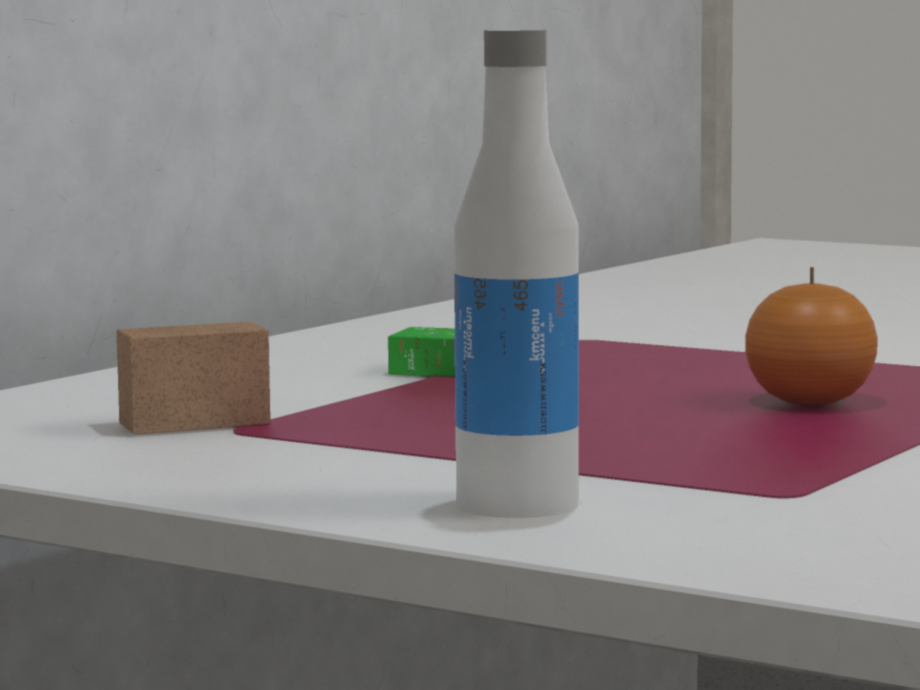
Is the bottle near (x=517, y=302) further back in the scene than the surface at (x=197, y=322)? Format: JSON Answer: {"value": false}
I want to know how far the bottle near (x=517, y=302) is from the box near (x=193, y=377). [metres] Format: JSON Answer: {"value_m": 0.30}
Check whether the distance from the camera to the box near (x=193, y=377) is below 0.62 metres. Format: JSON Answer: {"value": false}
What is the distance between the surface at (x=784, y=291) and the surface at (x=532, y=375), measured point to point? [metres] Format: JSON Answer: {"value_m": 0.33}
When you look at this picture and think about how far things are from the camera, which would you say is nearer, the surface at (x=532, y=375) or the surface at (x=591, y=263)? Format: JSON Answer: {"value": "surface at (x=532, y=375)"}
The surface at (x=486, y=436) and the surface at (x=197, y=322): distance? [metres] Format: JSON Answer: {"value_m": 0.68}
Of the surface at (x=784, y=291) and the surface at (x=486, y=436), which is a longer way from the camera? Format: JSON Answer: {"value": "surface at (x=784, y=291)"}
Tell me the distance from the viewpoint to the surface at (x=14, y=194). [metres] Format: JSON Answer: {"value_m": 1.60}
